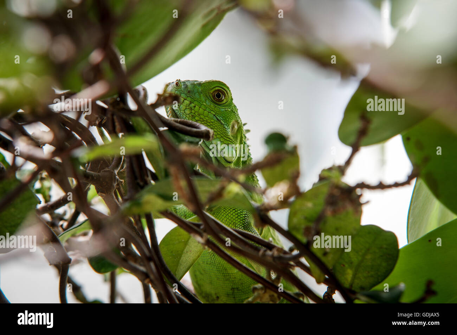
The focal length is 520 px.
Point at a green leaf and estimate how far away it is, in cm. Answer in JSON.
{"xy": [172, 197], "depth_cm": 32.4}
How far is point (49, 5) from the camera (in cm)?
29.6
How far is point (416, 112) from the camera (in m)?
0.358
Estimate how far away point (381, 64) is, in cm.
34.7
